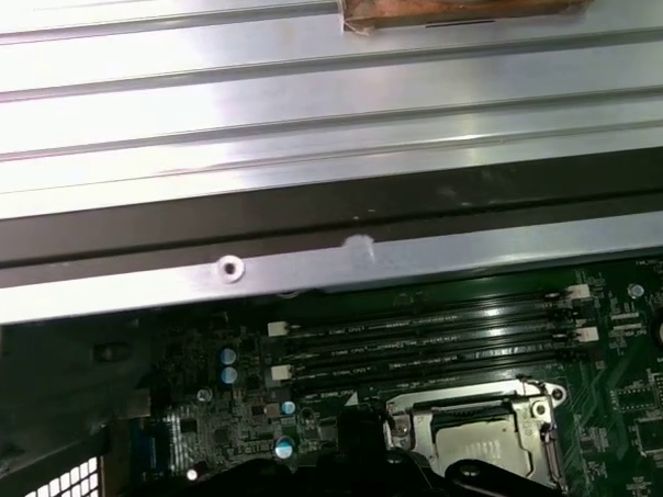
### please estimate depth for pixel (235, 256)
7.6 centimetres

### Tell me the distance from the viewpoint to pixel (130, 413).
19.1 centimetres

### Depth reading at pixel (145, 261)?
7.6 centimetres

